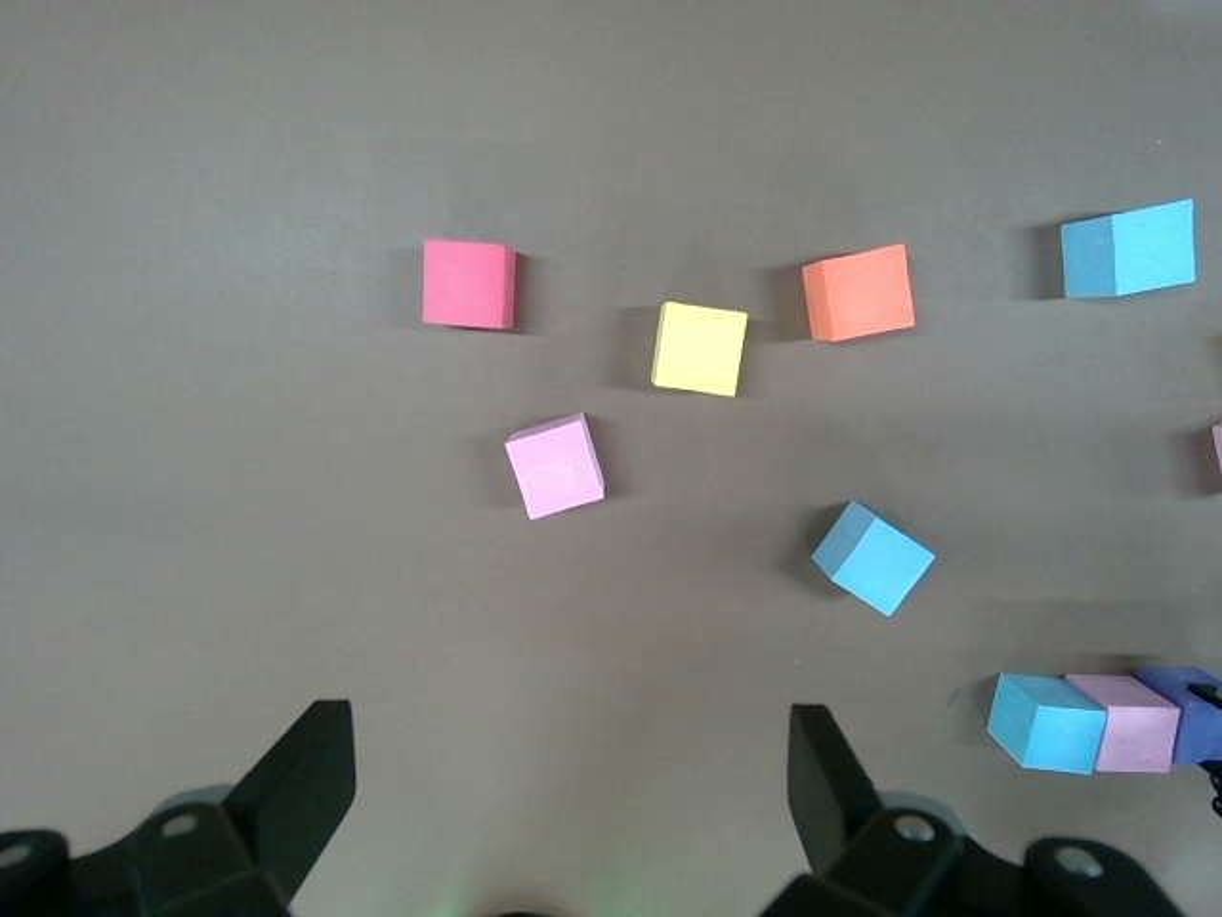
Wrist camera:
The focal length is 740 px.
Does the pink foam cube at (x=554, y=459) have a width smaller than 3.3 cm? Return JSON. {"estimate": false}
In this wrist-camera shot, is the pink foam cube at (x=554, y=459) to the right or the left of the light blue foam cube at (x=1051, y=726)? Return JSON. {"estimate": "left"}
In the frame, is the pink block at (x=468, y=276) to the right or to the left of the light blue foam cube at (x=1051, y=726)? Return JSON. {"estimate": "left"}
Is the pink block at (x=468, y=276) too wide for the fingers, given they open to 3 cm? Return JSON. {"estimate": true}
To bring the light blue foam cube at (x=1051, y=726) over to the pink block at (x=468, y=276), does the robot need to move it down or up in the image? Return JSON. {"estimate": "up"}
